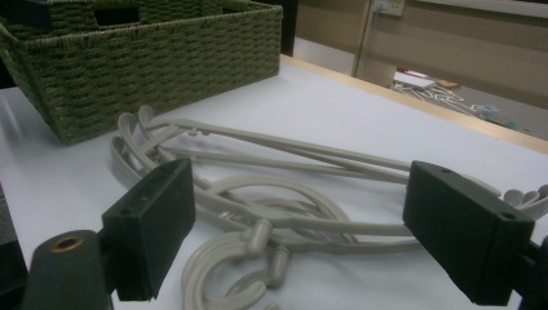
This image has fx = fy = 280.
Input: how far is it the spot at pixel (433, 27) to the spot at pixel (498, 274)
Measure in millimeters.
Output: about 1704 mm
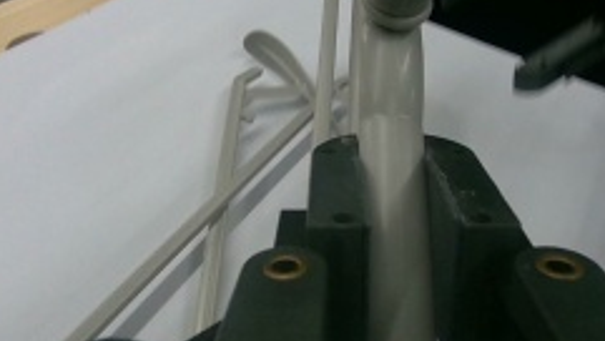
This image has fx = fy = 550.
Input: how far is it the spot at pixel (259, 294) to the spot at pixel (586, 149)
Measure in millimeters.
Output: about 430 mm
